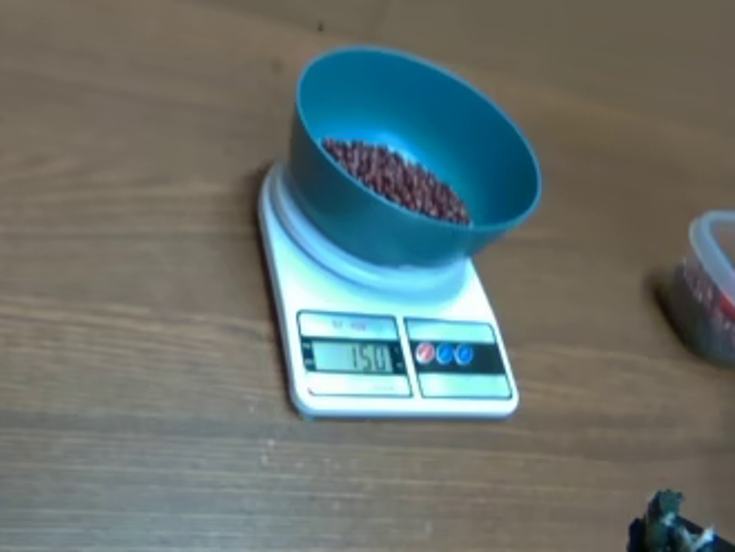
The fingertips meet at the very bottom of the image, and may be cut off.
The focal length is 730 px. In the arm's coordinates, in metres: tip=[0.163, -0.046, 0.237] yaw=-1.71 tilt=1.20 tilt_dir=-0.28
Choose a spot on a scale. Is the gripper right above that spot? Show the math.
Scale: at (381, 346)
Spot straight below the gripper: below the picture
Gap right in the picture ≈ 0.140 m
Gap up in the picture ≈ 0.232 m
Picture right, in the arm's axes = (cos(yaw), sin(yaw)) = (cos(-1.71), sin(-1.71)) = (-0.139, -0.990)
Picture up, in the arm's axes = (-sin(yaw), cos(yaw)) = (0.990, -0.139)
Move = gap right × picture right + gap up × picture up = 0.140 × (-0.139, -0.990) + 0.232 × (0.990, -0.139) = (0.210, -0.171) m
New position = tip + move = (0.163, -0.046) + (0.210, -0.171) = (0.373, -0.217) m
Length of the move = √(0.210² + (-0.171)²) = 0.271 m
Lined up (within 0.02 m)? 0.271 ≥ 0.02, so no
